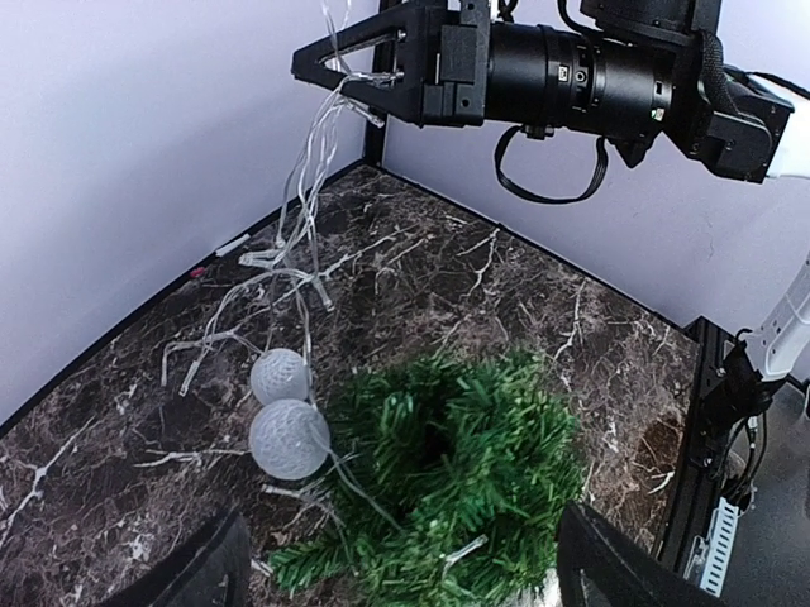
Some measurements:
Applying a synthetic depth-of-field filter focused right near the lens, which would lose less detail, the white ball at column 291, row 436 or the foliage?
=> the foliage
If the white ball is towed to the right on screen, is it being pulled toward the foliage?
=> yes
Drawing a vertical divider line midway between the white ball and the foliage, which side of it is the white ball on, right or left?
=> left
